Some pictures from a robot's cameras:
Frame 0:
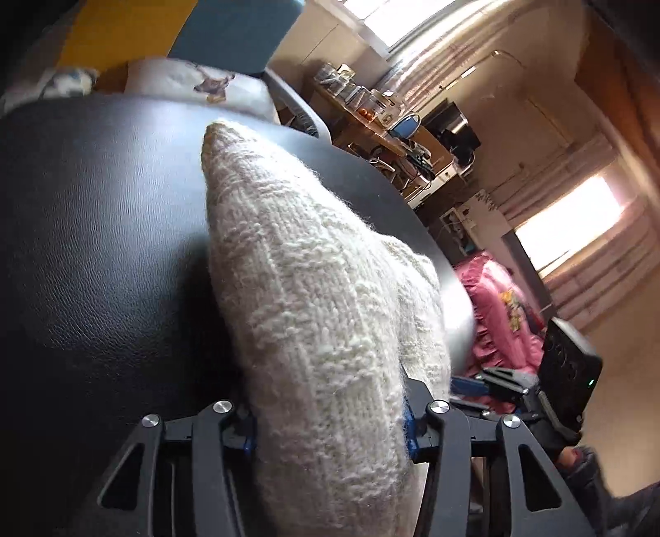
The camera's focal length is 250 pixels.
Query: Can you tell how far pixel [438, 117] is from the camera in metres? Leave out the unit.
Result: 1.741
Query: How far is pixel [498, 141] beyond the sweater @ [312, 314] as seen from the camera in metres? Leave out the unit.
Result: 1.884
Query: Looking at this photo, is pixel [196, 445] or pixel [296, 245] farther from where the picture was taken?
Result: pixel [296, 245]
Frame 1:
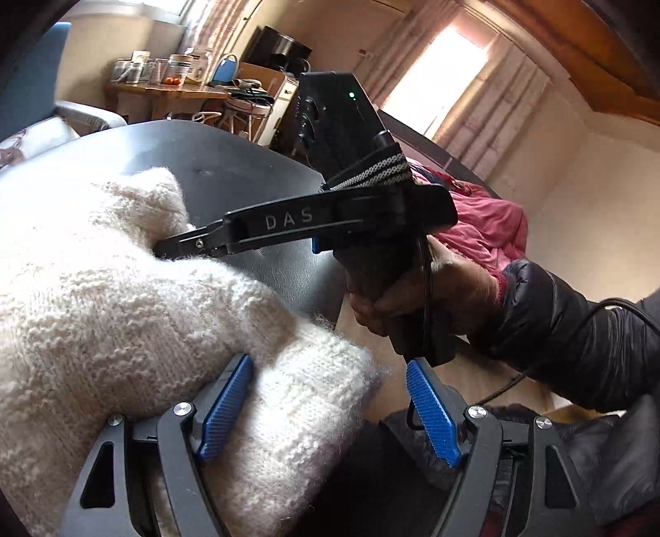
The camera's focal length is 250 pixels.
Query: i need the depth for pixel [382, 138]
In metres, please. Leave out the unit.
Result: 0.117
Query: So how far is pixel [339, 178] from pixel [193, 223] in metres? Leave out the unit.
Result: 0.189
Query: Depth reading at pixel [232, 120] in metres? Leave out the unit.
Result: 1.300
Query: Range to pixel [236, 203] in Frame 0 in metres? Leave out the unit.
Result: 0.099
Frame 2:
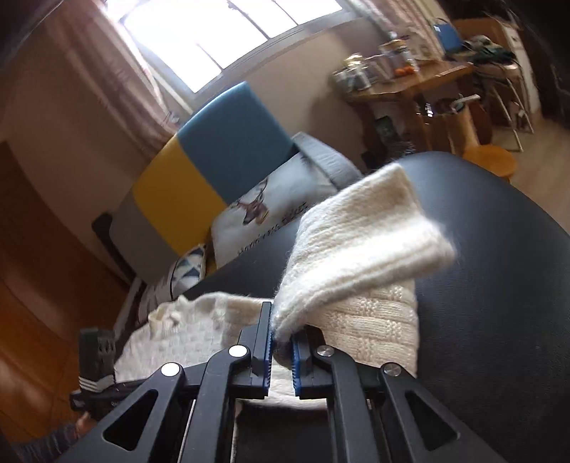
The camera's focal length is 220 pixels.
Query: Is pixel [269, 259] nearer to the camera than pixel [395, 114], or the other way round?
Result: pixel [269, 259]
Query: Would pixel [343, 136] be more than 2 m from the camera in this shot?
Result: No.
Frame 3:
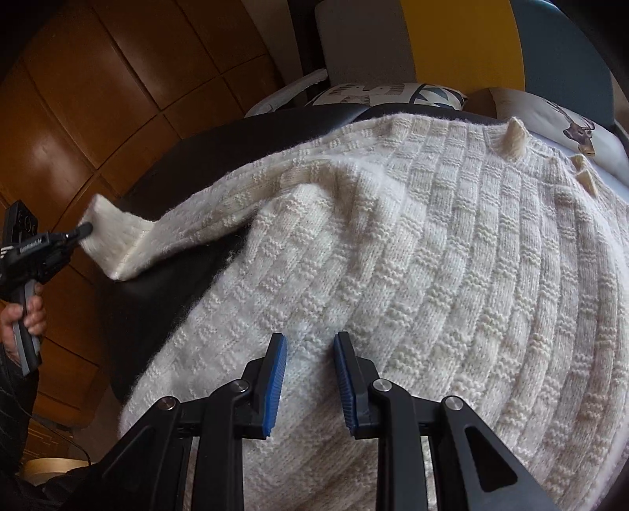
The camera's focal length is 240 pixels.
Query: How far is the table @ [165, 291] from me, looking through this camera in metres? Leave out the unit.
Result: 0.213
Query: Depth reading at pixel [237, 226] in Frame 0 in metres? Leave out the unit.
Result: 0.095
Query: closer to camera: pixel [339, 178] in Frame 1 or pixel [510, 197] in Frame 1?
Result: pixel [339, 178] in Frame 1
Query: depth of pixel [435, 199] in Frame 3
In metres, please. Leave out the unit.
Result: 0.146
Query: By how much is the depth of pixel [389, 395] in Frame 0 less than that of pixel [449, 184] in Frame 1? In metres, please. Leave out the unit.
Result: 1.508
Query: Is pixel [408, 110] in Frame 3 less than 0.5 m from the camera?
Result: Yes.
